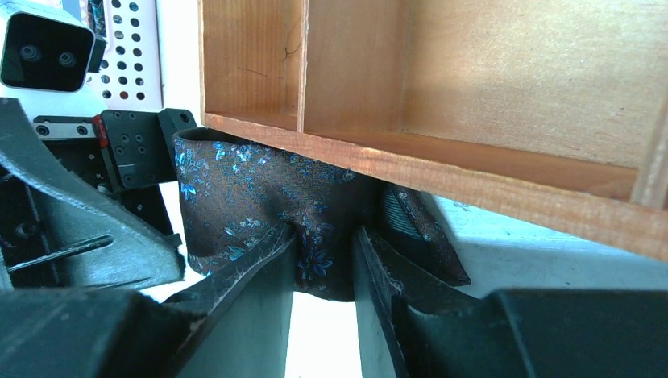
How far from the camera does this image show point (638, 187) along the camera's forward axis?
0.157 feet

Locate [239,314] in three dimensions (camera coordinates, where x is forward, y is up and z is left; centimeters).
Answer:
(6.1, -2.2, 1.7)

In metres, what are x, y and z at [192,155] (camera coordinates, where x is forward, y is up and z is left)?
(0.153, 0.014, 0.062)

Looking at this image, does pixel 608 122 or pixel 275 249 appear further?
pixel 275 249

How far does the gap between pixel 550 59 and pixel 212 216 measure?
0.446 ft

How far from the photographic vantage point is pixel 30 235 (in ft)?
0.508

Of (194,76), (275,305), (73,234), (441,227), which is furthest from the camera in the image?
(194,76)

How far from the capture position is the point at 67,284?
0.156m

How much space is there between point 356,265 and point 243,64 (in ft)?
0.374

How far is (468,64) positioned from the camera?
11.0 cm

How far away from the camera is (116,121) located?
0.212 meters

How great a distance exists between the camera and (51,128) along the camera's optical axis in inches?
7.28

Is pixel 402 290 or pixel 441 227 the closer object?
pixel 402 290

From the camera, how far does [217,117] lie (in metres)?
0.154

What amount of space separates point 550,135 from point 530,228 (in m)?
0.029

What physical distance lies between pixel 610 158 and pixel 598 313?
0.230 ft

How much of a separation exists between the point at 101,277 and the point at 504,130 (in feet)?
0.549

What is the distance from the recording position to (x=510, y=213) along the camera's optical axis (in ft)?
0.202

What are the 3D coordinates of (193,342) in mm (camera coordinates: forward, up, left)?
(47, -21, 19)

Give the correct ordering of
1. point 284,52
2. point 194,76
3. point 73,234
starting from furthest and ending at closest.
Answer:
point 194,76
point 284,52
point 73,234

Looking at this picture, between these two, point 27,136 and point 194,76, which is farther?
point 194,76

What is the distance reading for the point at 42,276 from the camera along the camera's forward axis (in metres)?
0.154
